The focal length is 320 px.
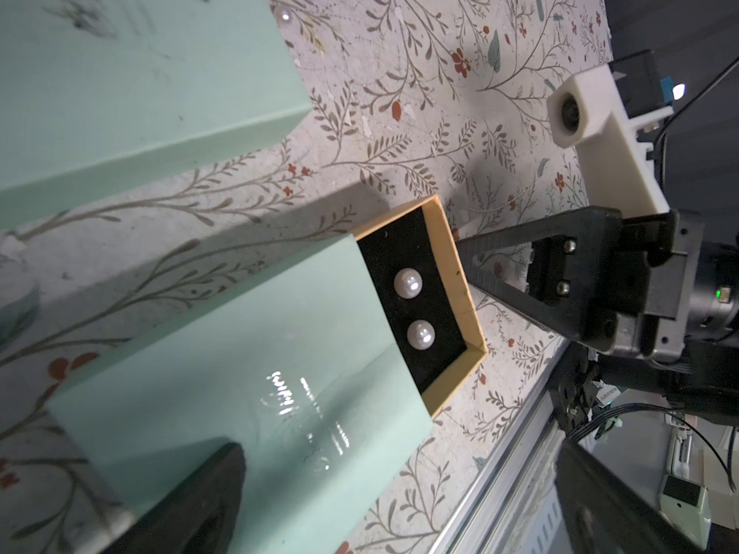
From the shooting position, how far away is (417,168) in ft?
0.634

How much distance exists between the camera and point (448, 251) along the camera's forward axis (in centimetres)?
16.5

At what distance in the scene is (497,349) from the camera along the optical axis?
9.30 inches

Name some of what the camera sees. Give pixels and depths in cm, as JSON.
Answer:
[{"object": "earrings", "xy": [408, 284], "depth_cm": 16.2}]

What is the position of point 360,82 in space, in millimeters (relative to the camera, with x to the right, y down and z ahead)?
(-4, -97, 171)

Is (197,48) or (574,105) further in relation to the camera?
(574,105)

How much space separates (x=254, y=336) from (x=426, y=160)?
0.147 m

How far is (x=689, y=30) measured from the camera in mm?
379

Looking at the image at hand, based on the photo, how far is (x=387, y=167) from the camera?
18.0 centimetres

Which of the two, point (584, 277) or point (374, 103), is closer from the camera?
point (584, 277)

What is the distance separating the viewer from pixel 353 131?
16.7cm

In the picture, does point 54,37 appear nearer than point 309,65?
Yes

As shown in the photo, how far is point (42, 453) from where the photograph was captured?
0.102 m

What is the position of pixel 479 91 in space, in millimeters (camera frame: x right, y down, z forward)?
(83, -131, 233)

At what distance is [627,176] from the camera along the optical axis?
15.2 cm

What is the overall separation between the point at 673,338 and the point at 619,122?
0.099 meters

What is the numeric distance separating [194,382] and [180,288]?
4.3cm

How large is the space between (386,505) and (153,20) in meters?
0.209
